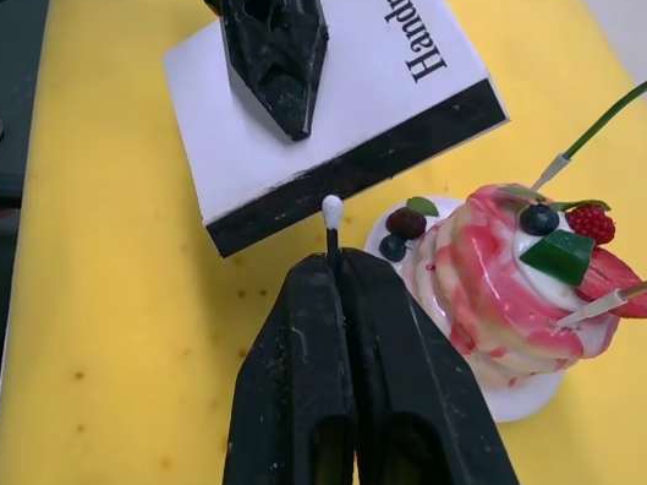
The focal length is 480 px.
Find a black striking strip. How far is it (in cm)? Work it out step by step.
Pixel: (472, 110)
Edges: (213, 241), (496, 99)
Apparent size = √((496 - 213)² + (241 - 99)²) = 317 px
Physical size ≈ 8.2 cm
Depth = focal length × physical size / apparent size = 480 × 8.2 / 317 = 12.4 cm
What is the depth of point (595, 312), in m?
0.17
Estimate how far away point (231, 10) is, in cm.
13.1
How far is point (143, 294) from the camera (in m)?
0.21
